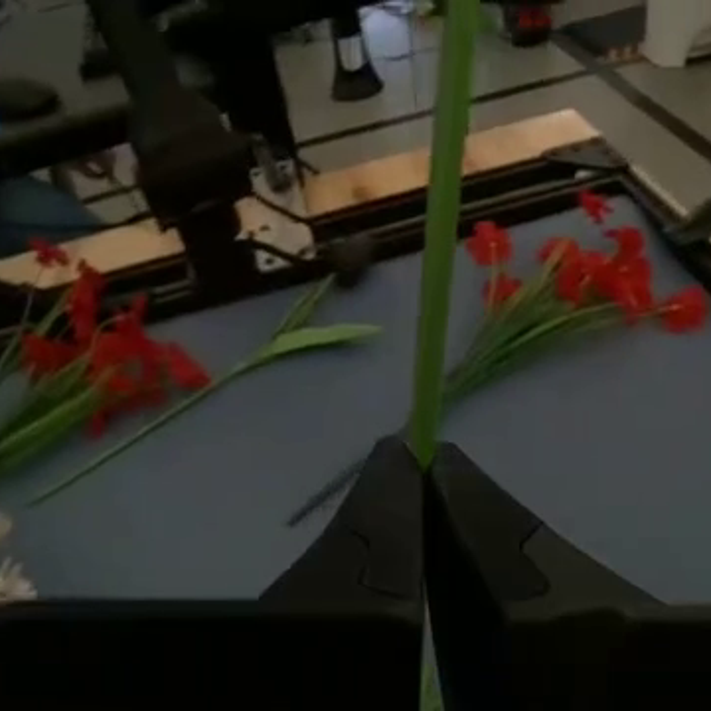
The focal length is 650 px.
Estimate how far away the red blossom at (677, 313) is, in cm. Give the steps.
Actual size ≈ 3.4 cm
Opposite edges: (661, 322), (705, 300)
Size in pixels = √((705 - 661)² + (322 - 300)²) = 49 px
Distance = focal length × actual size / size in pixels = 650 × 3.4 / 49 = 45.1 cm
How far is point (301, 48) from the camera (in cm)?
348.4
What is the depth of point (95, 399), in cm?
47.9
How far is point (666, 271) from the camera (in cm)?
49.8
